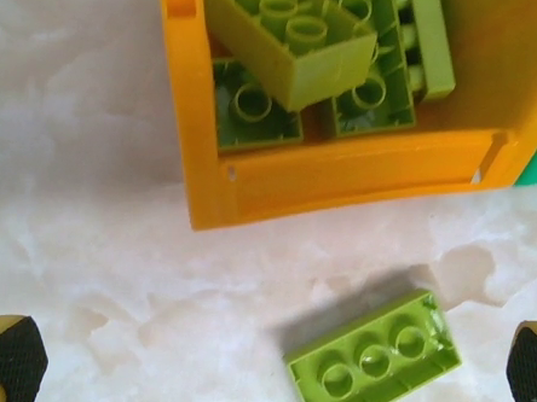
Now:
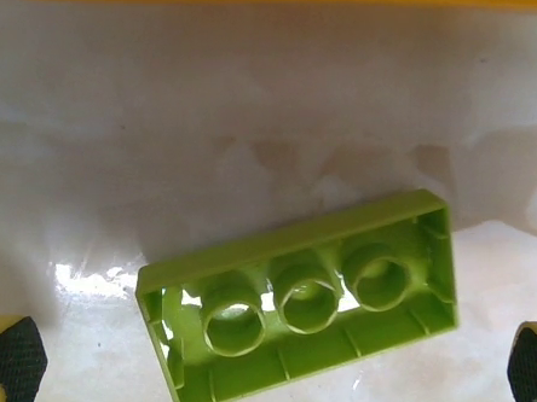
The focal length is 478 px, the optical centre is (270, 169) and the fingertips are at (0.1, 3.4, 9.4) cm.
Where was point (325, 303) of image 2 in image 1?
[384, 362]
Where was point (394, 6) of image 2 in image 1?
[380, 200]
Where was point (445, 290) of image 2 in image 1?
[448, 342]
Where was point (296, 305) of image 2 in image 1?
[368, 365]
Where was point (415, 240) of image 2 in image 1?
[424, 317]
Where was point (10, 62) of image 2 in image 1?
[209, 260]
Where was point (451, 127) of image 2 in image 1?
[426, 252]
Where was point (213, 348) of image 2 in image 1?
[329, 395]
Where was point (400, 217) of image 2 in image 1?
[414, 302]
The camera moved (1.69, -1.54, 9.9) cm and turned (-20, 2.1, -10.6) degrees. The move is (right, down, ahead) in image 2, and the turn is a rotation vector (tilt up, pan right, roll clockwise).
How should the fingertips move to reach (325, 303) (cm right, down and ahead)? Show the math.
In image 1: (384, 362)
Lens distortion: small
Corrected for the turn = (384, 362) rotated by (20, -2.1, 10.6) degrees = (338, 200)
Parallax in y = 200 - 303 = -103 px
Pixels from centre = 200 - 169 = 31 px
Depth = (focal length × move down - pixels from centre × move ahead) / parallax = (478 × (-1.54) - 31 × 9.9) / (-103) = (-736.12 - 306.9) / (-103) = -1043.02 / (-103) = 10.1 cm
Right of the camera = (x - centre x) × depth / focal length = (325 - 270) × 10.1 / 478 = 1.2 cm
Down from the camera = (y - centre y) × depth / focal length = (303 - 169) × 10.1 / 478 = 2.8 cm
Offset = (right, down, depth) - fingertips = (1.2, 2.8, 10.1) - (0.1, 3.4, 9.4) = (1.1, -0.6, 0.7) cm
Between the fingers? maybe
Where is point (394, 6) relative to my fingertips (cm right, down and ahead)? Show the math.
In image 1: (380, 200)
Lens distortion: small
Corrected for the turn = (380, 200) rotated by (20, -2.1, 10.6) degrees = (373, 50)
Parallax in y = 50 - 6 = 44 px
Pixels from centre = 50 - 169 = -119 px
Depth = (focal length × move down - pixels from centre × move ahead) / parallax = (478 × (-1.54) - (-119) × 9.9) / 44 = (-736.12 - (-1178.1)) / 44 = 441.98 / 44 = 10.0 cm
Right of the camera = (x - centre x) × depth / focal length = (394 - 270) × 10.0 / 478 = 2.6 cm
Down from the camera = (y - centre y) × depth / focal length = (6 - 169) × 10.0 / 478 = -3.4 cm
Offset = (right, down, depth) - fingertips = (2.6, -3.4, 10.0) - (0.1, 3.4, 9.4) = (2.5, -6.8, 0.6) cm
Between the fingers? no
